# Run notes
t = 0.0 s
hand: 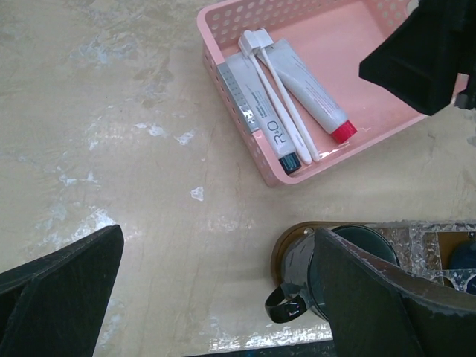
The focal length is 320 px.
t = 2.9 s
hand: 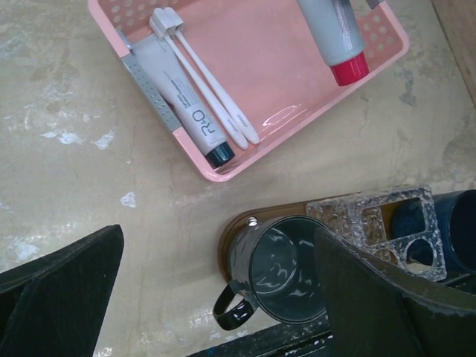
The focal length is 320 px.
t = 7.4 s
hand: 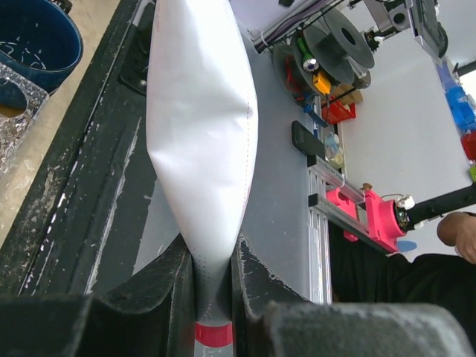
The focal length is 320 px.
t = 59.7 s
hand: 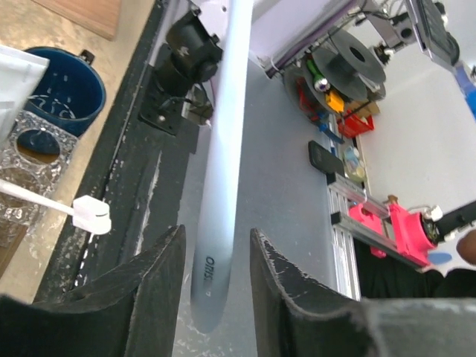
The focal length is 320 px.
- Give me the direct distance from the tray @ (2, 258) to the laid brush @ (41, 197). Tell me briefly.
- ~0.098m
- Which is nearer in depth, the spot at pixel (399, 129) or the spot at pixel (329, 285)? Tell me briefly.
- The spot at pixel (329, 285) sits closer.
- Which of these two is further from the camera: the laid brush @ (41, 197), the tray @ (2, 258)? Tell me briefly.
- The more distant is the tray.
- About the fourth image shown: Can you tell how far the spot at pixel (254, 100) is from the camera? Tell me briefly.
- Roughly 0.749m from the viewpoint.
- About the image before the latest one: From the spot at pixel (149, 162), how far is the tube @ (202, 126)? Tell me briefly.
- Approximately 0.397m.
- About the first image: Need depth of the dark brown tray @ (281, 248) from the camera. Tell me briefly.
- About 0.360m from the camera.
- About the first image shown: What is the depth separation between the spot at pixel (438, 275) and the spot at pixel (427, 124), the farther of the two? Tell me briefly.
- by 0.161m
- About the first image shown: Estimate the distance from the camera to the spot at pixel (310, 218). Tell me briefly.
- The camera is 0.404m from the spot at pixel (310, 218).
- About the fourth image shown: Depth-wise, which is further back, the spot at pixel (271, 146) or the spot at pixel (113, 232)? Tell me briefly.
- The spot at pixel (271, 146), it's more distant.
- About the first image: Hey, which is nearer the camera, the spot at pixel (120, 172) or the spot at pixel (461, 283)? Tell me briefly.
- That's the spot at pixel (461, 283).
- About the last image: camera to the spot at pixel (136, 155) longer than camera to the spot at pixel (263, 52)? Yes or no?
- No.
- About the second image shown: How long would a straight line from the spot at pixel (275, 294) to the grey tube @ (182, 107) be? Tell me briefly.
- I'd say 0.222m.
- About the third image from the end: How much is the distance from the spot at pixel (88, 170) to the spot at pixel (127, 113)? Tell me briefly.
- 0.076m
